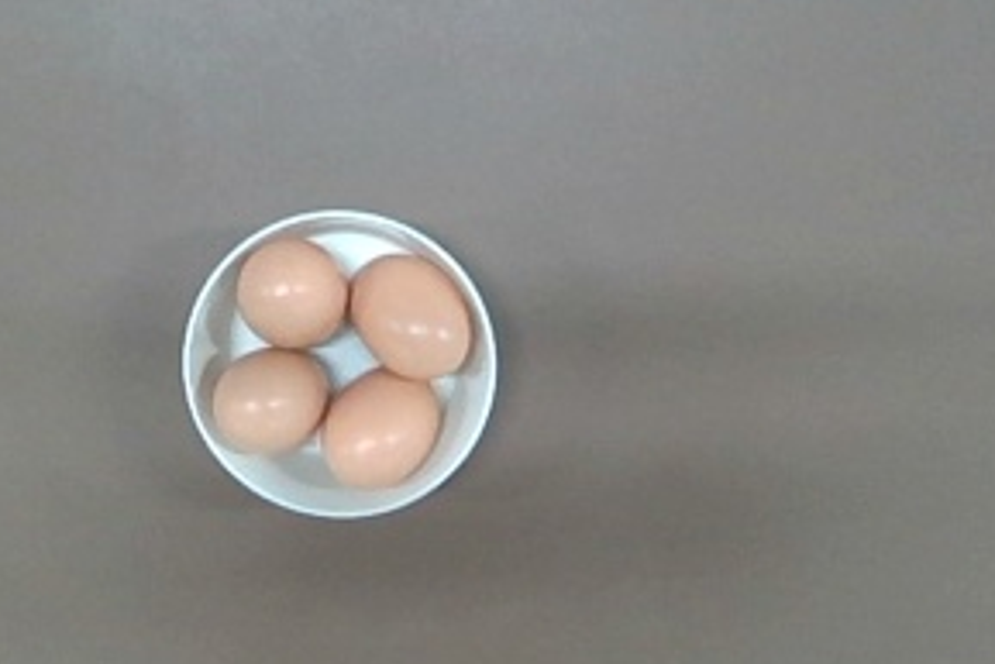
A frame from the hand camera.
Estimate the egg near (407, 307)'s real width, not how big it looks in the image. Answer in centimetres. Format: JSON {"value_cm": 4.7}
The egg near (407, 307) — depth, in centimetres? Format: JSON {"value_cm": 50.4}
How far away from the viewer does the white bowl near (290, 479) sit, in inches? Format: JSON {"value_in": 20.5}
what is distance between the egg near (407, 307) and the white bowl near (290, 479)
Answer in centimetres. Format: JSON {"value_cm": 8.3}
